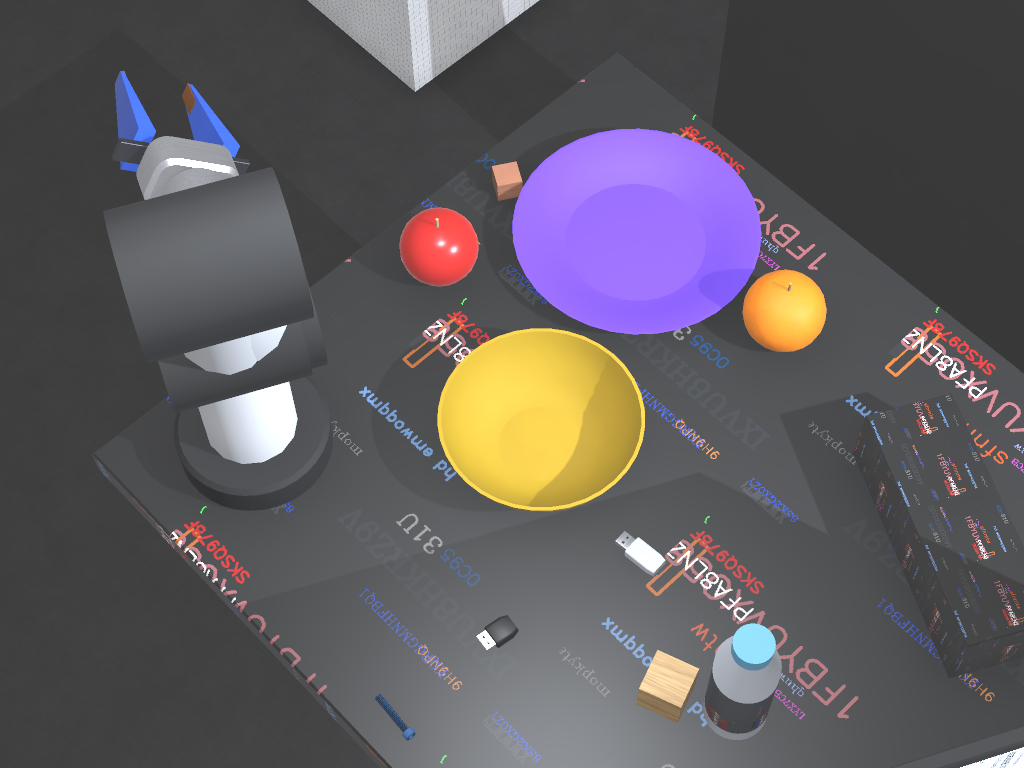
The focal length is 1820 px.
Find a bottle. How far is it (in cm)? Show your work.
Position in the image: (742, 683)
Edges: (711, 672), (774, 691)
Apparent size = √((774 - 711)² + (691 - 672)²) = 66 px
Real size ≈ 4.6 cm
Depth = focal length × real size / apparent size = 1820 × 4.6 / 66 = 126.8 cm
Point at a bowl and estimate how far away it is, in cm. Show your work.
Position in the image: (541, 419)
Edges: (438, 420), (644, 420)
Apparent size = 644 - 438 = 206 px
Real size ≈ 16.5 cm
Depth = focal length × real size / apparent size = 1820 × 16.5 / 206 = 145.8 cm
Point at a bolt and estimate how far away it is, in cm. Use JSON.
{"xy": [395, 718], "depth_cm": 137.9}
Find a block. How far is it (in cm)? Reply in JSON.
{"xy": [506, 180], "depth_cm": 160.6}
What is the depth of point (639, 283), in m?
1.574
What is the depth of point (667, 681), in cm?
136.3
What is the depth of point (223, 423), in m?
1.401
